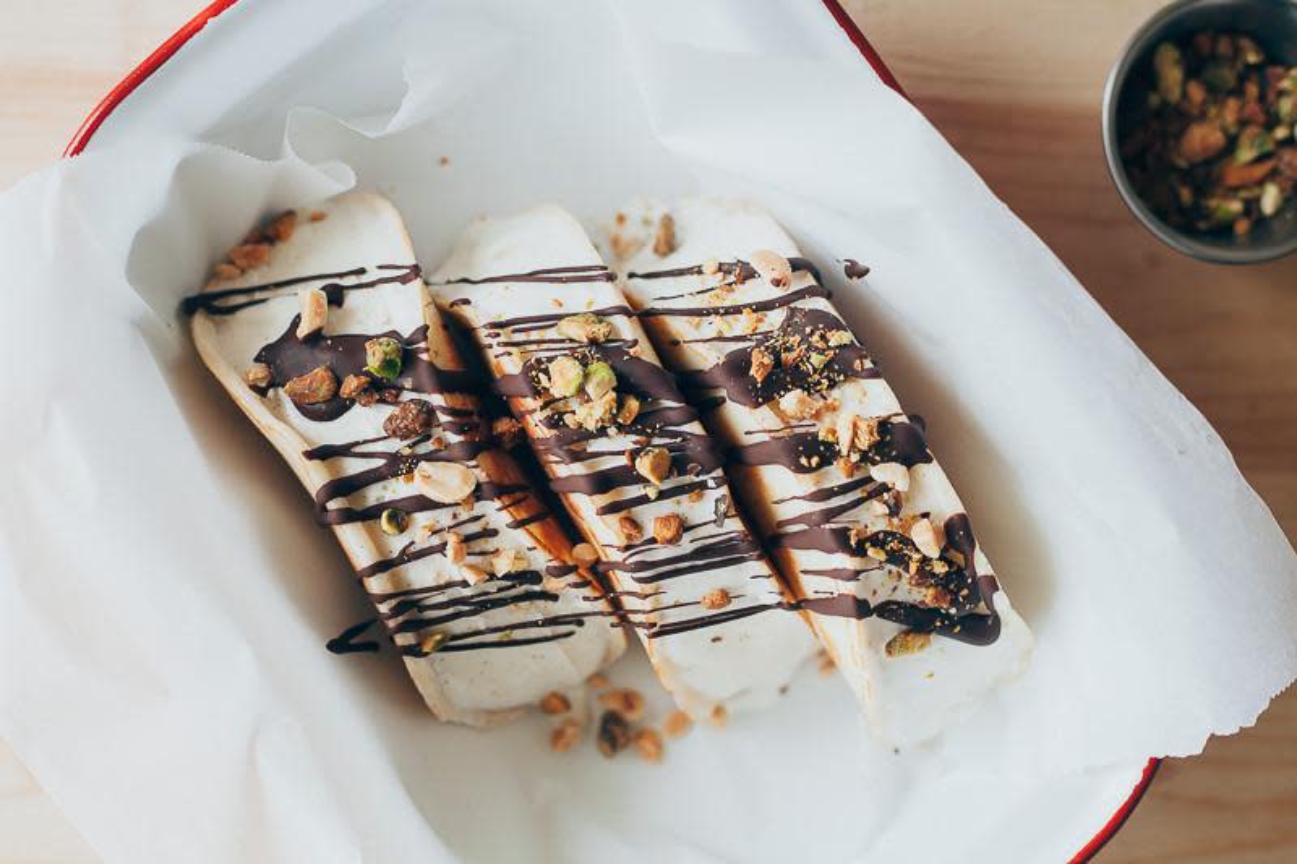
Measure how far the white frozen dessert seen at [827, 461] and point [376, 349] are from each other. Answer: 12.5 cm
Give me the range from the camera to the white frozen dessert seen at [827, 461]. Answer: 39.4 cm
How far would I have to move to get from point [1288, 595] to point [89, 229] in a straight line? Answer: 33.1 cm
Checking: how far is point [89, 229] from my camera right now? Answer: 38.5 cm
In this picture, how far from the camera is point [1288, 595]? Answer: 38.8 cm
